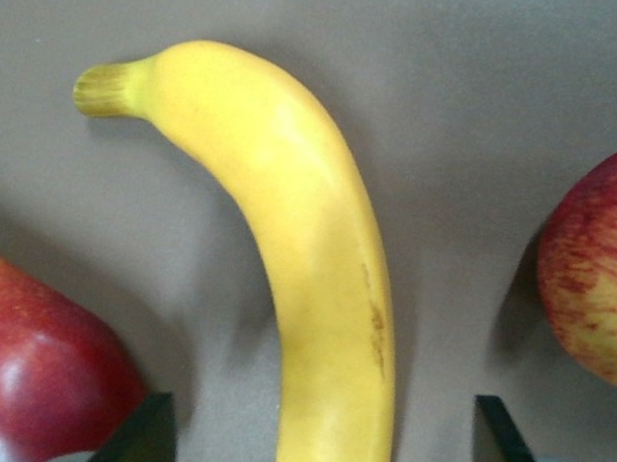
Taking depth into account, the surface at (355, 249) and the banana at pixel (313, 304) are 1.9 cm apart.
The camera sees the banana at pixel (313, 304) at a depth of 14.6 cm.
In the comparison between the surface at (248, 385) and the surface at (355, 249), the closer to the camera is the surface at (355, 249).
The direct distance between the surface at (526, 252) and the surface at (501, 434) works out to 6.8 cm.
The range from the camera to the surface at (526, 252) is 17.0 cm.
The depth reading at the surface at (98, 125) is 19.6 cm.
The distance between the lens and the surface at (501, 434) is 12.3 cm.
